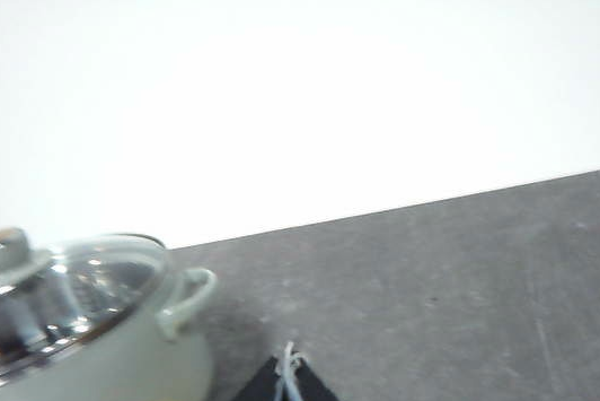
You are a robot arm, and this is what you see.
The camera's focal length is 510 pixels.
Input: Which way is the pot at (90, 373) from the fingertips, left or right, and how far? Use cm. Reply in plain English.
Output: Around 12.9 centimeters to the left.
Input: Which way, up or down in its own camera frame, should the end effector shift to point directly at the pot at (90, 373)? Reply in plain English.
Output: I'd say down.
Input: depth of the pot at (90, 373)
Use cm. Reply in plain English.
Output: It's roughly 33.3 centimeters from the lens.
